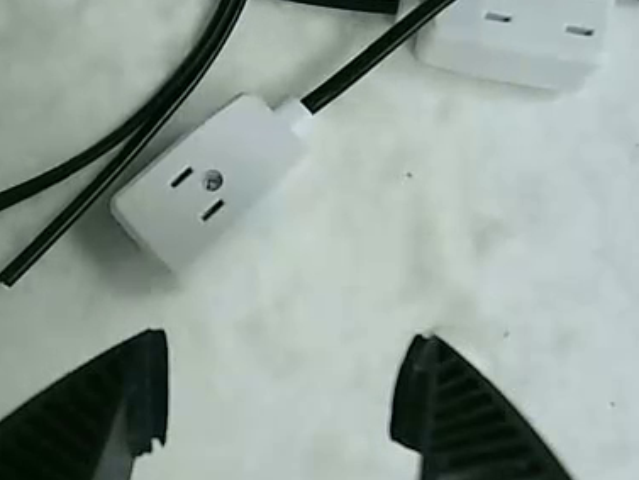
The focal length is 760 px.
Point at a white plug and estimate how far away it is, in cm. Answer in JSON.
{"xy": [531, 27], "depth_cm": 20.6}
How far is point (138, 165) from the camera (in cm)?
21.5
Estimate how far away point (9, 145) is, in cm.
21.5
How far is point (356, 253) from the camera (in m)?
0.21
